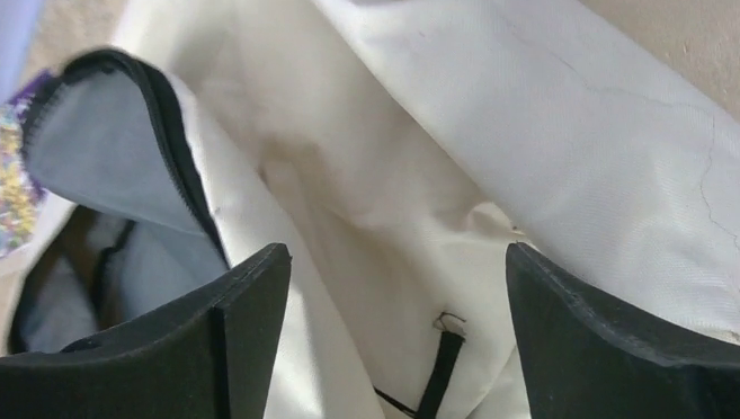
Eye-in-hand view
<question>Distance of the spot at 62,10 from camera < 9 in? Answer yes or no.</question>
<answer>No.</answer>
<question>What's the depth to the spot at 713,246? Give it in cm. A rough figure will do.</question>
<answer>17 cm.</answer>
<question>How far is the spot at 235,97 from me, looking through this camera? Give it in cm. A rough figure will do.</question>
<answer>29 cm.</answer>
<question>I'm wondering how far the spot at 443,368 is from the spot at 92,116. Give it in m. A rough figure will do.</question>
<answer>0.20 m.</answer>
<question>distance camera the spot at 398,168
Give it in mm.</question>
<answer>255 mm.</answer>
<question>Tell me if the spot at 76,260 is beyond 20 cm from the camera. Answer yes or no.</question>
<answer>Yes.</answer>
